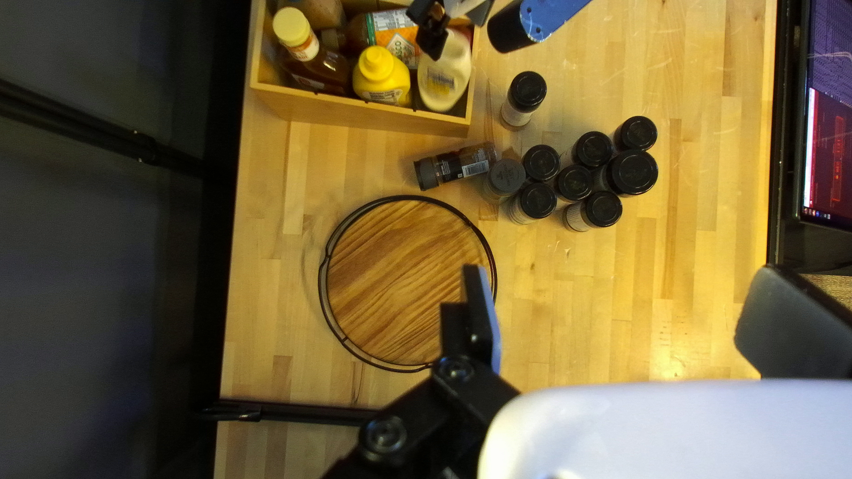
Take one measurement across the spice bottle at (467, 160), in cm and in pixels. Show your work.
True span ≈ 11.4 cm
Edges: (416, 176), (496, 152)
Apparent span = √((496 − 416)² + (176 − 152)²) = 84 px
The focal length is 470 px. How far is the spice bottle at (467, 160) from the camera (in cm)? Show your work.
Depth = focal length × true span ÷ apparent span = 470 × 11.4 ÷ 84 = 63.8 cm
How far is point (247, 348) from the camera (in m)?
0.674
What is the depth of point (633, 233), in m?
0.666
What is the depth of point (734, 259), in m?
0.663
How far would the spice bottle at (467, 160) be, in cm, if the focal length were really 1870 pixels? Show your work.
Depth = focal length × true span ÷ apparent span = 1870 × 11.4 ÷ 84 = 253.8 cm
